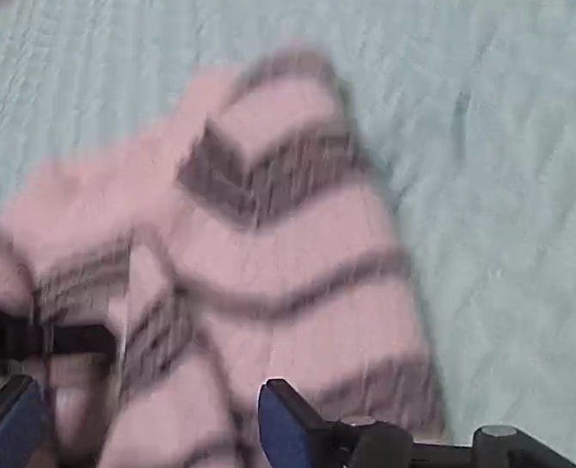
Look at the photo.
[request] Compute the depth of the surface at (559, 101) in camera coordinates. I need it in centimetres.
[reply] 21.8 cm from the camera.
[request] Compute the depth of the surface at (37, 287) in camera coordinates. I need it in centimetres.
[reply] 28.8 cm from the camera.
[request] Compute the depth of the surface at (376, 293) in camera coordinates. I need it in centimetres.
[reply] 20.0 cm from the camera.
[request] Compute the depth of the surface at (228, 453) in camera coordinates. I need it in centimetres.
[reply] 17.8 cm from the camera.
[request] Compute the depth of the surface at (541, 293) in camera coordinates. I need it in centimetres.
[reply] 18.7 cm from the camera.
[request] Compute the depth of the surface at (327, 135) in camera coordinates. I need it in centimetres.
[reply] 24.0 cm from the camera.
